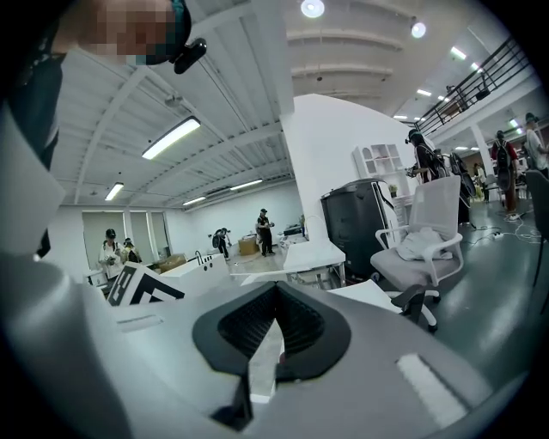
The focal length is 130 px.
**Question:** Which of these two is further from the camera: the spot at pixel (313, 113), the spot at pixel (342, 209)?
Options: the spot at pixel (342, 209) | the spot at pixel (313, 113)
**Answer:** the spot at pixel (313, 113)

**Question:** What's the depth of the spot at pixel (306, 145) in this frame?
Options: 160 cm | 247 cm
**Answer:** 160 cm

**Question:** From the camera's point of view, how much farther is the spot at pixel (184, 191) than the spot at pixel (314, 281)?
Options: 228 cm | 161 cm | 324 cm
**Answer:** 228 cm

